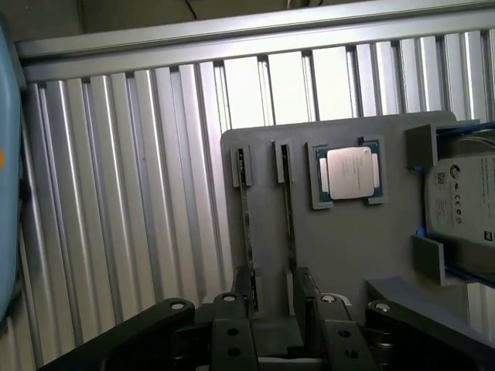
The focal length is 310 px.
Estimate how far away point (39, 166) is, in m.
0.277
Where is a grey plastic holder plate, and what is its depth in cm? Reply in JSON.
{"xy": [351, 241], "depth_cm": 26.9}
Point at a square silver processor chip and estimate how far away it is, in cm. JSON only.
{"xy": [349, 165], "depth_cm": 25.3}
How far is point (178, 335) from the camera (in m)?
0.092
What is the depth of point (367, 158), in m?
0.253
